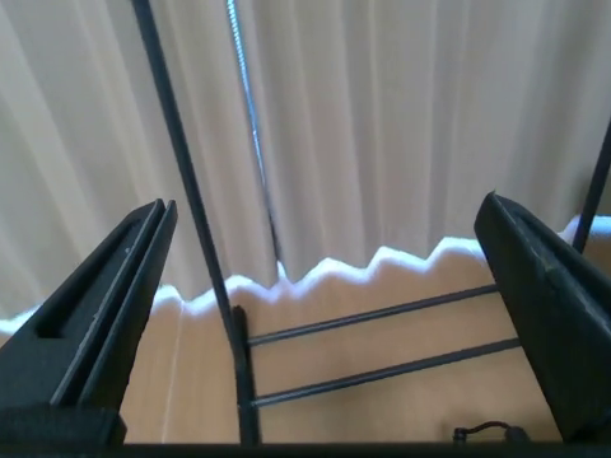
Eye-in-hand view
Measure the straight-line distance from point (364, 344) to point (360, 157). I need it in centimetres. roughly 43.0 cm
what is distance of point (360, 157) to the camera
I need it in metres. roughly 0.954 m
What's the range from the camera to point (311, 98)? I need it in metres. roughly 0.897 m
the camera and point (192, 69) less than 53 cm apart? no
